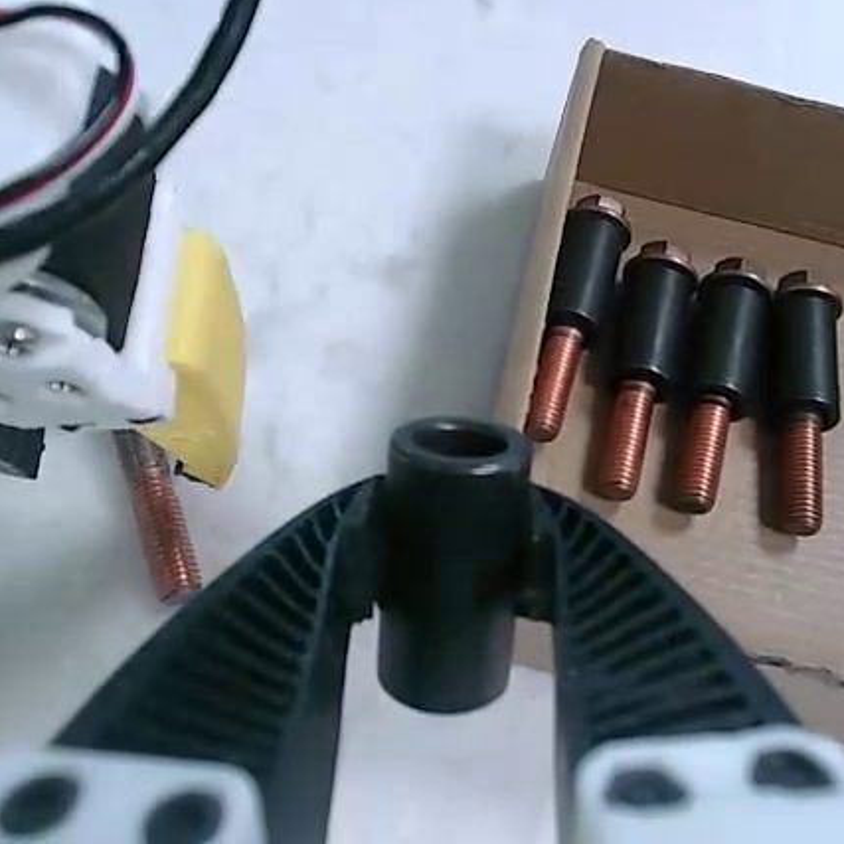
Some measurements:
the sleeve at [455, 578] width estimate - 2 cm
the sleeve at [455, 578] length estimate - 4 cm
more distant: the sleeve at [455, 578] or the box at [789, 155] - the box
